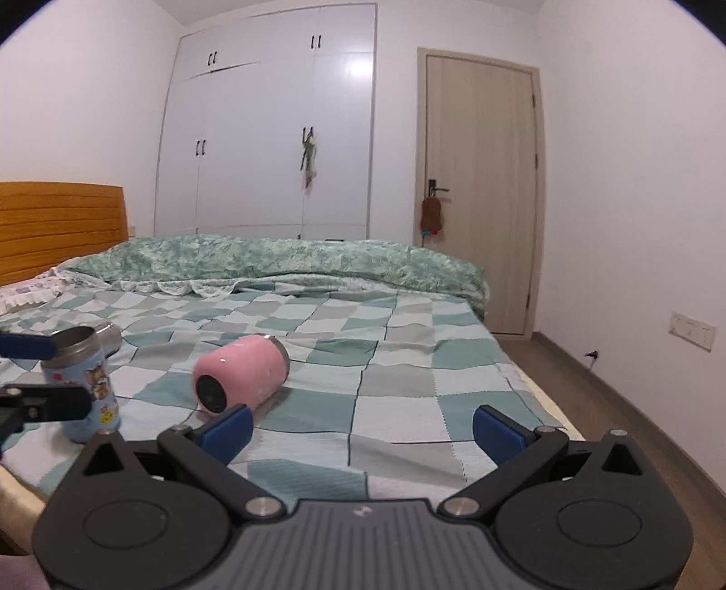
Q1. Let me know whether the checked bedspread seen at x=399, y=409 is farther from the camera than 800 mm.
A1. no

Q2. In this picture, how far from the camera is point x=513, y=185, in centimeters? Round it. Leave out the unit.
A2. 202

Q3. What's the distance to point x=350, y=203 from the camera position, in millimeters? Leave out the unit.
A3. 2150

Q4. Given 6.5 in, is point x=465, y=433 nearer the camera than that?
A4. no

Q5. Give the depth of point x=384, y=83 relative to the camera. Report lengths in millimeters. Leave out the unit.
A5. 1898

